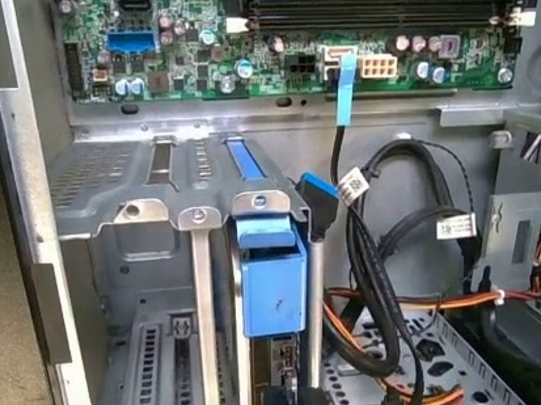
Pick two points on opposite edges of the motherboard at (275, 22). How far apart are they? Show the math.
Physical size ≈ 23.6 cm
Edges: (56, 22), (524, 22)
Apparent size = 524 - 56 = 468 px
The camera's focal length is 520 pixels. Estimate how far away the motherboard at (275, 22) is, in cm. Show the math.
Distance from the camera = focal length · physical size / apparent size = 520 · 23.6 / 468 = 26.2 cm
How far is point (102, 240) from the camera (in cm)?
30.7
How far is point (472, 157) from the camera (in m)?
0.322
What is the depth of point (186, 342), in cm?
30.3
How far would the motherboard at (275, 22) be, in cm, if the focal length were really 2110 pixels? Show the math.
Distance from the camera = focal length · physical size / apparent size = 2110 · 23.6 / 468 = 106.4 cm
